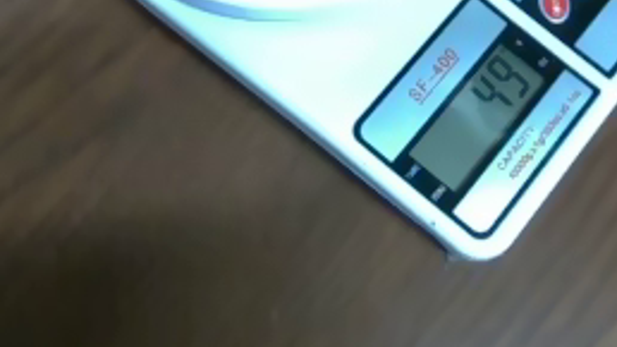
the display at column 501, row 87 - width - 0.019 m
